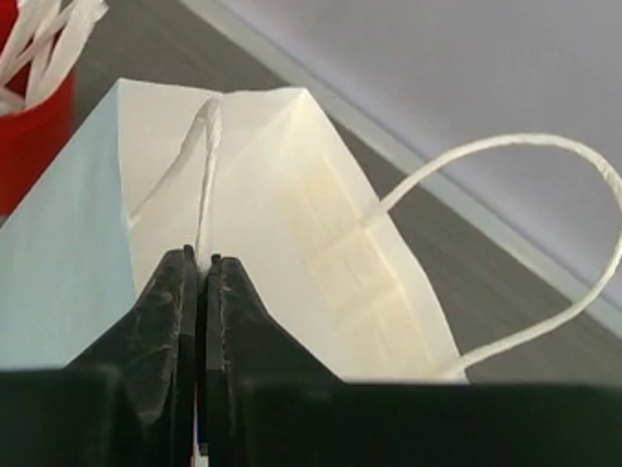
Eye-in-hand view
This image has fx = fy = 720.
Q: Kindly provide the distance between the spot at (532, 4) and the spot at (13, 87). I need it in mm.
A: 382 mm
Q: From the camera, how far is the spot at (13, 87) in mm?
A: 496 mm
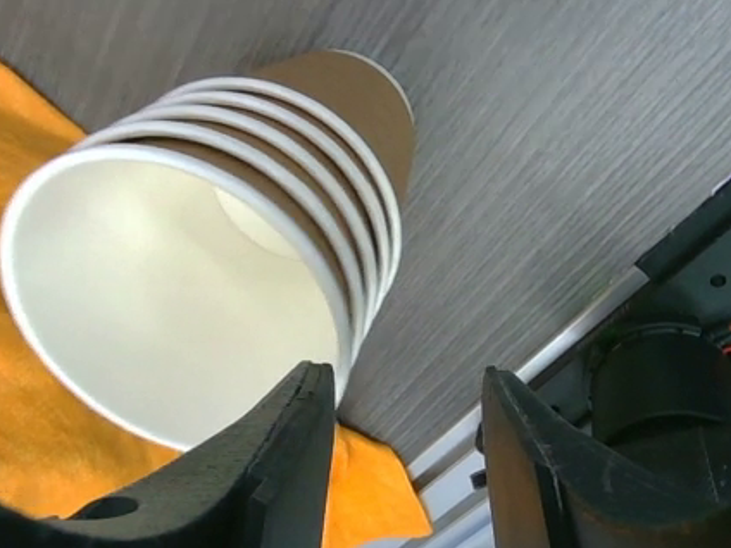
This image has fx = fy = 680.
Q: Kindly provide the distance between the spot at (674, 302) and the spot at (459, 273). I need it in mm.
A: 95 mm
Q: From the camera, how far is the spot at (397, 40) in mm?
A: 260 mm
